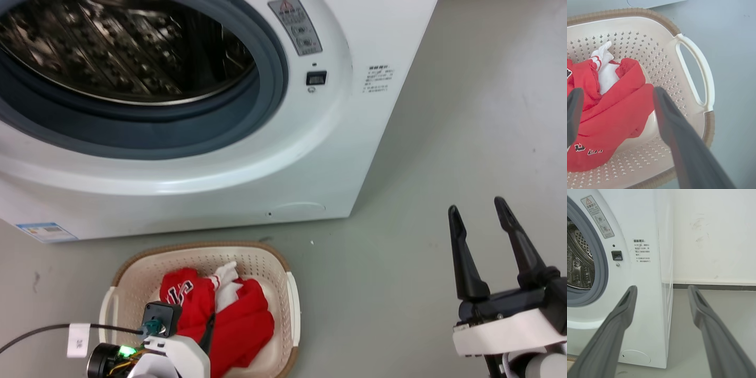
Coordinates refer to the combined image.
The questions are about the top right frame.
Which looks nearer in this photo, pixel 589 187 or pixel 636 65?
pixel 589 187

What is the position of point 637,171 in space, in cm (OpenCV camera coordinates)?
(-3.3, 10.8, 25.6)

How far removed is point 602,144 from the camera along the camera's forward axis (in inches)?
11.28

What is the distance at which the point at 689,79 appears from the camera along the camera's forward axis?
0.28 m

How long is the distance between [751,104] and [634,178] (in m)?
0.34

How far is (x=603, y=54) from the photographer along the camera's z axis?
0.985 feet

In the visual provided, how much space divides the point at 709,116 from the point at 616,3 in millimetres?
269

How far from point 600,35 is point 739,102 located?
1.155 feet

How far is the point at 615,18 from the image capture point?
0.833 feet

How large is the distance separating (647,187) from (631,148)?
149mm

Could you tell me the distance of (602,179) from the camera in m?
0.26

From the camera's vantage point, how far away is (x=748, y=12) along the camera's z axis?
52.0 centimetres

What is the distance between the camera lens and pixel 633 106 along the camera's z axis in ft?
0.97

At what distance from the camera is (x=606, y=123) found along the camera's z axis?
0.28m

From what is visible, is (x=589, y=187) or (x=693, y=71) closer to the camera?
(x=589, y=187)

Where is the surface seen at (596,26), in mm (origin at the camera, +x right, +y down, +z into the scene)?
(-98, -104, 253)
